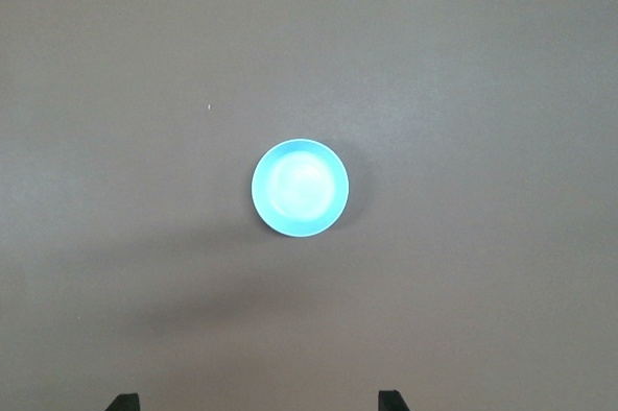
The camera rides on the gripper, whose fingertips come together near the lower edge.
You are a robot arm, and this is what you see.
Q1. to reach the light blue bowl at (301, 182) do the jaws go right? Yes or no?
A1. Yes.

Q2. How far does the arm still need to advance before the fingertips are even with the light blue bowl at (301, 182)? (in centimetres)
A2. 38.9 centimetres.

